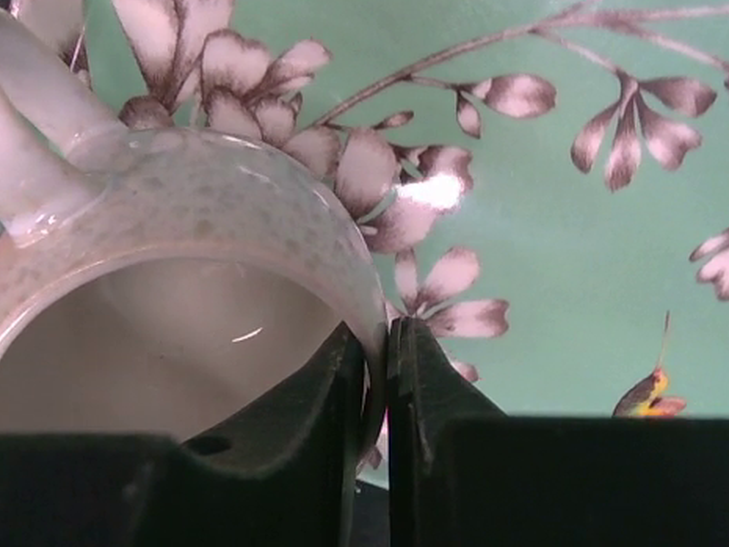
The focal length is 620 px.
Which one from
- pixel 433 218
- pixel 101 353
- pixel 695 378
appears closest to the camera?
pixel 101 353

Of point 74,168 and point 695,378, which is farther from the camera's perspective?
point 695,378

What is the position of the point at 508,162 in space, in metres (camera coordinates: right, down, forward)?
(0.045, -0.035, 0.189)

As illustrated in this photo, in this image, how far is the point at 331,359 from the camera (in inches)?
4.38

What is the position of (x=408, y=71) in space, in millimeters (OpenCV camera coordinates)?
(13, -58, 176)

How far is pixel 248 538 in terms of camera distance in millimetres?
51

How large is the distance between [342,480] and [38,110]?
0.298 ft

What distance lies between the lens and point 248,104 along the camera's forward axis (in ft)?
0.599

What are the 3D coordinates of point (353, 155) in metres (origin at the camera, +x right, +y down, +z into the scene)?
(-0.003, -0.036, 0.189)

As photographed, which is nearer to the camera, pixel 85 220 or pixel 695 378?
pixel 85 220

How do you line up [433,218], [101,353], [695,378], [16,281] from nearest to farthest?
[16,281]
[101,353]
[433,218]
[695,378]

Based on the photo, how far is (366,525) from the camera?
0.910 ft

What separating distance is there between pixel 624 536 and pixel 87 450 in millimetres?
28

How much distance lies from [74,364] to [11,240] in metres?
0.047

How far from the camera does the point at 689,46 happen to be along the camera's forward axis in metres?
0.169

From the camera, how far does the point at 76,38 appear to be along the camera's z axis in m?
0.174

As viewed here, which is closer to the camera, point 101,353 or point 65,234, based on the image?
point 65,234

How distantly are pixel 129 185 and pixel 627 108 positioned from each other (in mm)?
141

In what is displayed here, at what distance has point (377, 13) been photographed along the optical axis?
16.9 cm

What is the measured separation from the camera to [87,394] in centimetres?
15.8

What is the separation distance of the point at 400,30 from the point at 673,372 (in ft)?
0.532

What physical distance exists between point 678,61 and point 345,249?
116mm

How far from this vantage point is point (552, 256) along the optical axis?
0.670 feet
